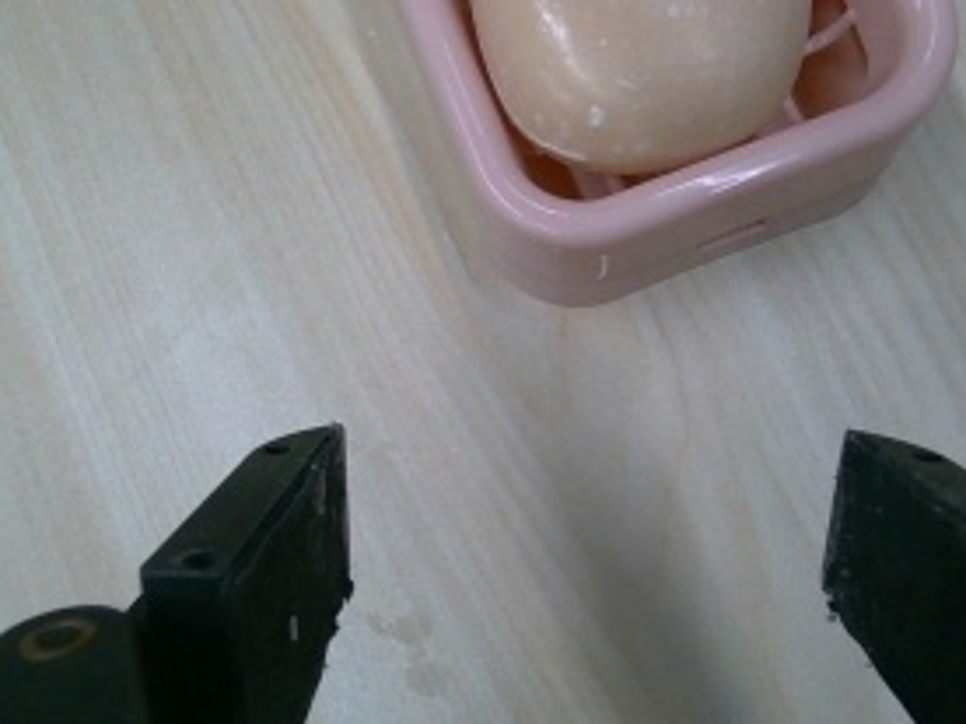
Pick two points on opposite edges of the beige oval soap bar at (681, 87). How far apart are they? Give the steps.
Real size ≈ 4.8 cm
Opposite edges: (495, 87), (789, 87)
Apparent size = 789 − 495 = 294 px
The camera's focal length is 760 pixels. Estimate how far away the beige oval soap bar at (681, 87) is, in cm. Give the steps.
Distance = focal length × real size / apparent size = 760 × 4.8 / 294 = 12.4 cm
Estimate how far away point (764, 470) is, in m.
0.151
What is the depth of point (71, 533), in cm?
16.1
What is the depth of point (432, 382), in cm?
15.8
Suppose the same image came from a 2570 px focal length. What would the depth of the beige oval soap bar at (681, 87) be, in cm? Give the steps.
Distance = focal length × real size / apparent size = 2570 × 4.8 / 294 = 42.0 cm
